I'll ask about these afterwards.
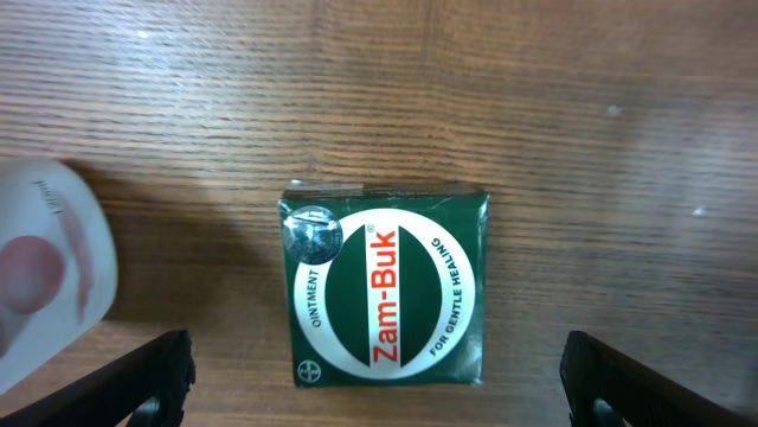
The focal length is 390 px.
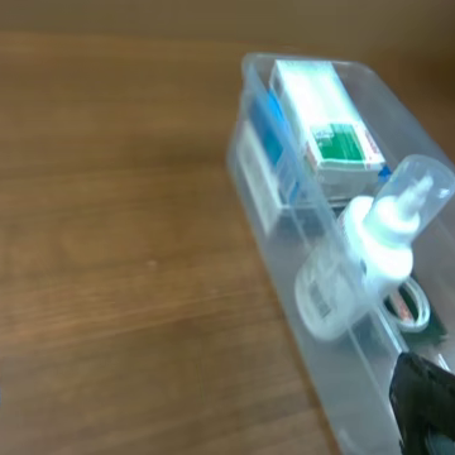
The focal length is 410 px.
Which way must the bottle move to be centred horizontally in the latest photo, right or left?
Left
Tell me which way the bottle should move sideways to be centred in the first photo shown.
Right
